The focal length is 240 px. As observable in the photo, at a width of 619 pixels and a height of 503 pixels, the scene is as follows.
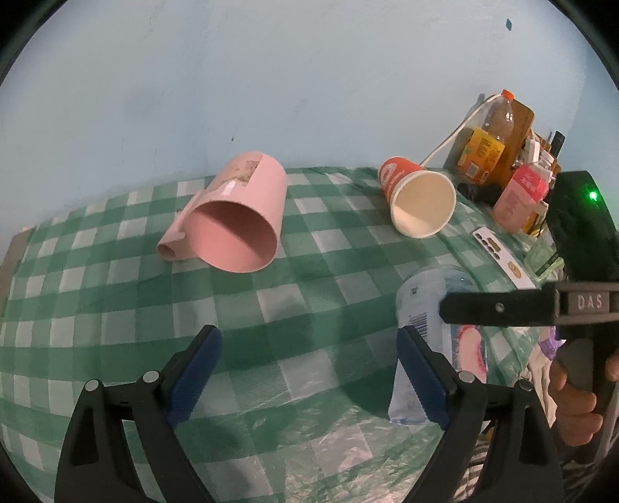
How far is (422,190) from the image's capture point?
0.259 m

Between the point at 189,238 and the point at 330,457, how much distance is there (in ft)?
0.622

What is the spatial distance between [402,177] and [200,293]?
0.236 m

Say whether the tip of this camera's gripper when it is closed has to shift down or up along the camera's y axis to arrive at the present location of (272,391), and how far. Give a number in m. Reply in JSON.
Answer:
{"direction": "down", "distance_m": 0.052}

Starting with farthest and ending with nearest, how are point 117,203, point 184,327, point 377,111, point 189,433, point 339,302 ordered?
point 377,111, point 117,203, point 339,302, point 184,327, point 189,433

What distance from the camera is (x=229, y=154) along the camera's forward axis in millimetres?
282

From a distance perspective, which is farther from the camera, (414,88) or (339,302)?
(414,88)

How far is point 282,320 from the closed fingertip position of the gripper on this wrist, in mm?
51

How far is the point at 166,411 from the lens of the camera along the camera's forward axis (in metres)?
0.055

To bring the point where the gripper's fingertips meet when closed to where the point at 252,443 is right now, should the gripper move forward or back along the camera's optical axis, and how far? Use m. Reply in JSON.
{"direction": "back", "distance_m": 0.018}

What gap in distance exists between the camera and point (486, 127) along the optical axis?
0.377 m

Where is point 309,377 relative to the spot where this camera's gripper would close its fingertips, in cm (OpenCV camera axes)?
(0.1, 4.6, 2.0)

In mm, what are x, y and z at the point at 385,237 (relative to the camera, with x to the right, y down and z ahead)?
(89, -27, 265)

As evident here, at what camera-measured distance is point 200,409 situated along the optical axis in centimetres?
12.0

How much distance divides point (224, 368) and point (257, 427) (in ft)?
0.151

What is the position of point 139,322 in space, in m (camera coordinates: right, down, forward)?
(-0.131, 0.048, 0.147)

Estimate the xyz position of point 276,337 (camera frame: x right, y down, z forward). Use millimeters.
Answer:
(-23, 56, 166)

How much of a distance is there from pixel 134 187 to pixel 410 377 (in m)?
0.352

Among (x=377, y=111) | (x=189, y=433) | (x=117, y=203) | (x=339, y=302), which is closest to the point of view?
(x=189, y=433)

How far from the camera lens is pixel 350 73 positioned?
0.246m

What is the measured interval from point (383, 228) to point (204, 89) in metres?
0.273

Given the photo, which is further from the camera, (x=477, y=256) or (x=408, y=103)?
(x=408, y=103)

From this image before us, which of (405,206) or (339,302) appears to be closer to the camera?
(339,302)

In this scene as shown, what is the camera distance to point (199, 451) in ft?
0.329

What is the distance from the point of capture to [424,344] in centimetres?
9.0

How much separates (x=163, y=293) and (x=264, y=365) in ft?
0.330

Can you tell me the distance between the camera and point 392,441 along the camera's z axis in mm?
124
